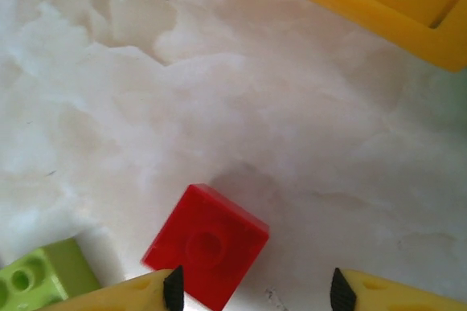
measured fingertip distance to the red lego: 0.023 m.
